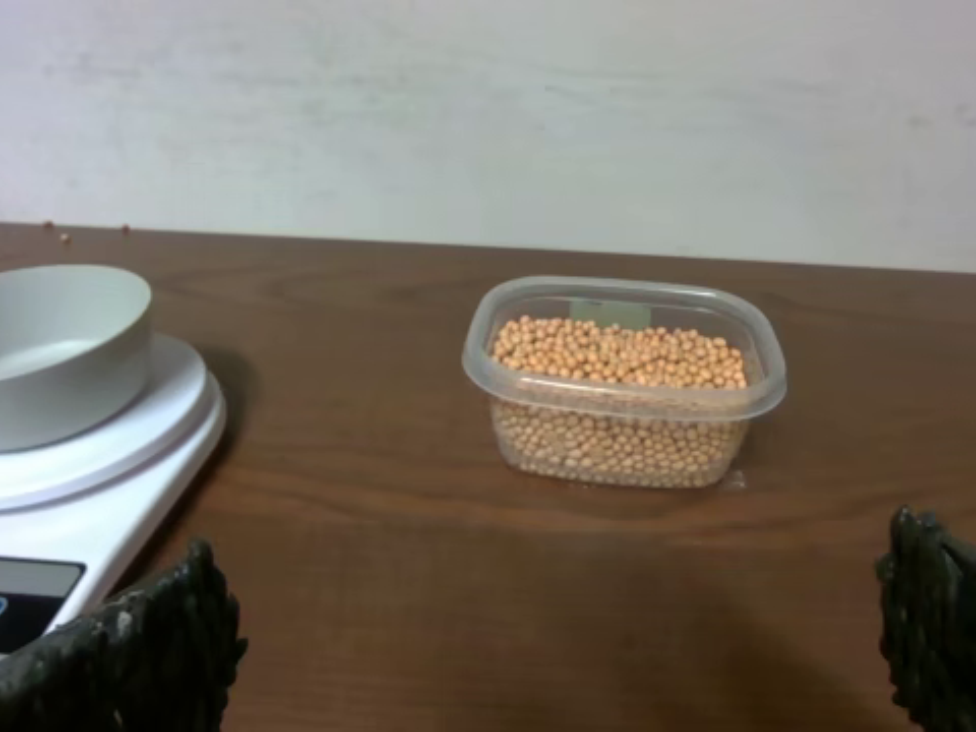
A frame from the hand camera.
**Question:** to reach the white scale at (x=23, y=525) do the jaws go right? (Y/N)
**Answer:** N

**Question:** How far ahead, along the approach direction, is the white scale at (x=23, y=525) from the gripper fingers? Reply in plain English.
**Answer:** The approach-axis offset between the TCP and the white scale at (x=23, y=525) is 15.4 centimetres.

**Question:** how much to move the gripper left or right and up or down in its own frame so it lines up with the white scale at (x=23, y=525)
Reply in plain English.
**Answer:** To center the white scale at (x=23, y=525) on the tool axis, the gripper moves 22.4 centimetres to the left and 11.0 centimetres down.

